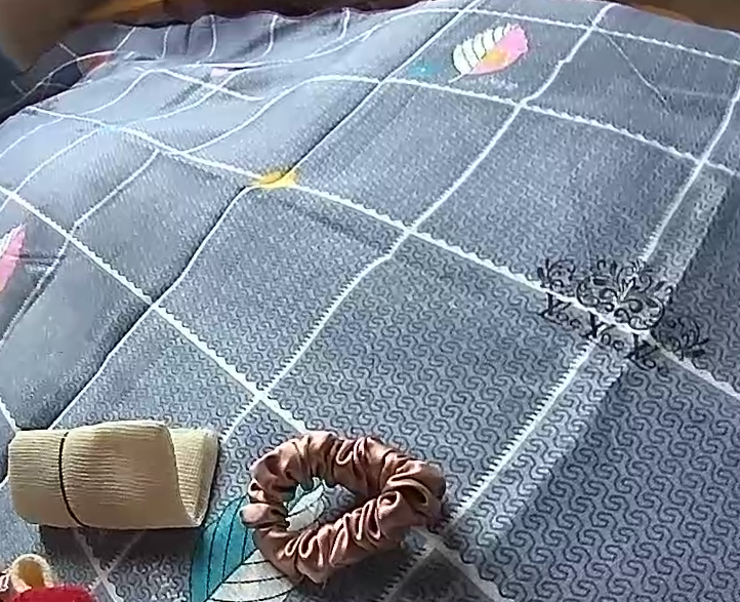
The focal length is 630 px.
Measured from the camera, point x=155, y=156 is 0.42 meters away.
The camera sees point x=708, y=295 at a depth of 0.22 meters.
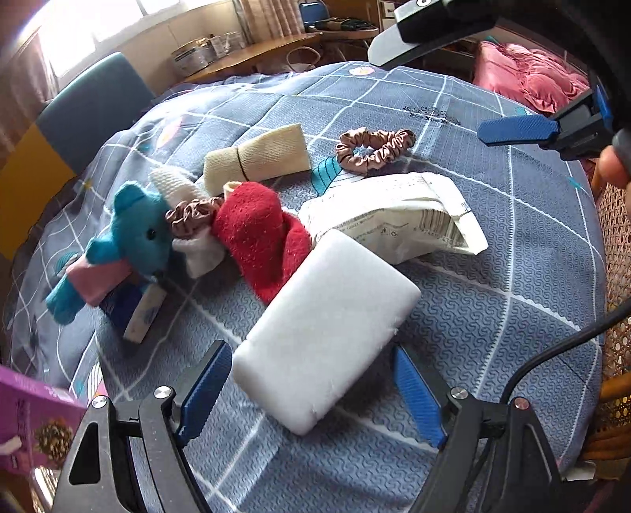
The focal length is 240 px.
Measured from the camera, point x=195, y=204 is 0.16 meters away.
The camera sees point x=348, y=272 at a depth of 0.12 meters.
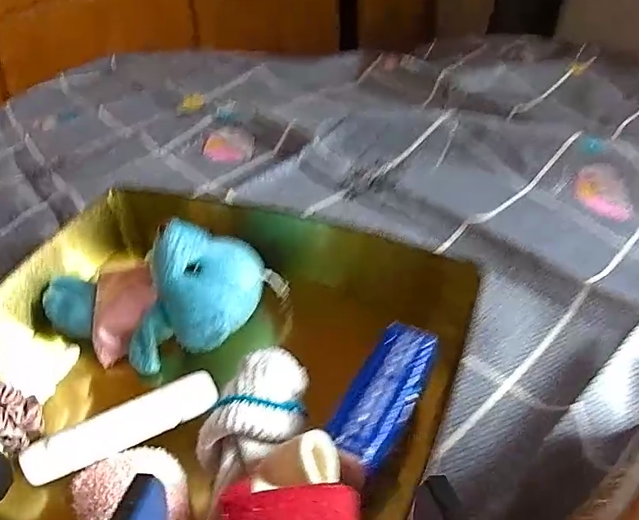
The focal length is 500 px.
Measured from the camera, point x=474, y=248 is 0.36 meters away.
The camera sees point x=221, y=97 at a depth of 0.62 meters.
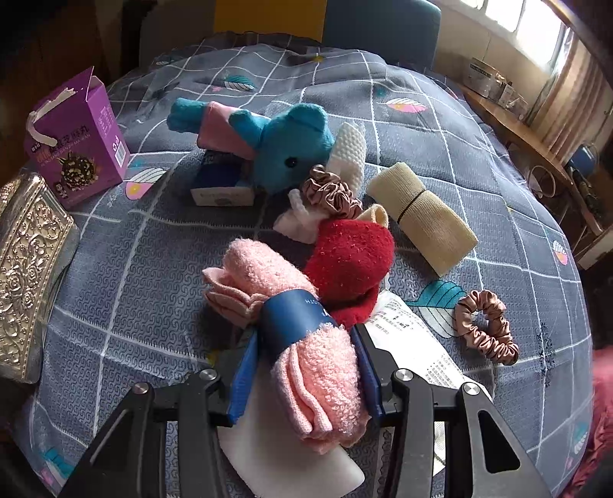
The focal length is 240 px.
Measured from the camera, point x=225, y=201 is 0.19 meters away.
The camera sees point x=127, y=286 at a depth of 0.15 meters.
